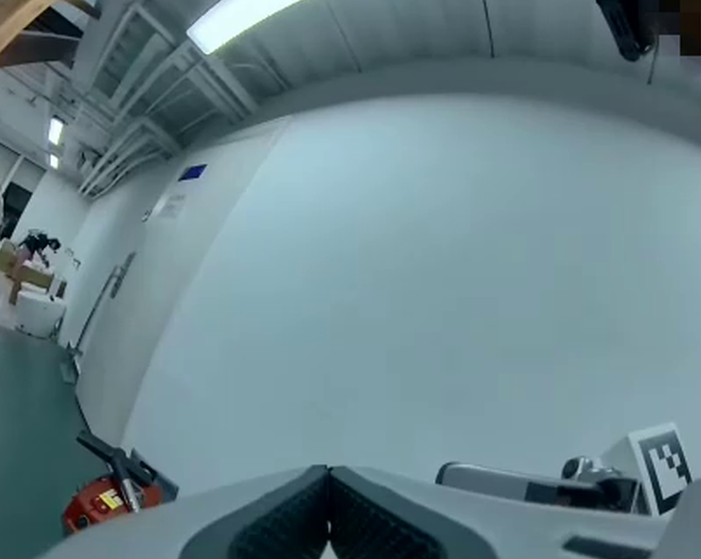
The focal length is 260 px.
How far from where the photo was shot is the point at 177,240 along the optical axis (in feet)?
4.339

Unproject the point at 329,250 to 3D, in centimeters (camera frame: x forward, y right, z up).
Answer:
(85.4, -6.6, 9.3)

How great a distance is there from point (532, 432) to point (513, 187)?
656 mm

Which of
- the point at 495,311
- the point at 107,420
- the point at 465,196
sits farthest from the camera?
the point at 107,420

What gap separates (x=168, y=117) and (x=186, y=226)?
1667 millimetres

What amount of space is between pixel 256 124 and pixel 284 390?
169.3 cm

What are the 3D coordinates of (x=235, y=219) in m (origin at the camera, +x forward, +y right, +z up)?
(1.162, -0.518, 0.291)

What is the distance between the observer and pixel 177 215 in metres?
1.460

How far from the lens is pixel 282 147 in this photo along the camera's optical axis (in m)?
1.311

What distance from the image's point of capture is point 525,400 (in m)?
0.471

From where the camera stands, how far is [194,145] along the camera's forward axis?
78.92 inches

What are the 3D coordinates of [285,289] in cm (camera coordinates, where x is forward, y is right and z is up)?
(84.8, -21.0, -2.7)

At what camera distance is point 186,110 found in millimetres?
1987

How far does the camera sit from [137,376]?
974 mm

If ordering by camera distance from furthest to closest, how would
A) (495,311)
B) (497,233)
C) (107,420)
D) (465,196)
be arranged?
(107,420)
(465,196)
(497,233)
(495,311)

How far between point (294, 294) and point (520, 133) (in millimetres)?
944

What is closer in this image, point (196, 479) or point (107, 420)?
point (196, 479)

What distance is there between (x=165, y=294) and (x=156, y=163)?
2528mm

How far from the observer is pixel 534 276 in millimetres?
591

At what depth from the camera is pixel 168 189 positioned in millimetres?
1748

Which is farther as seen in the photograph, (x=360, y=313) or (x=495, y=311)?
(x=360, y=313)

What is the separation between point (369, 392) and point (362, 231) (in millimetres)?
487

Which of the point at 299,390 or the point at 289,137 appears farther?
the point at 289,137
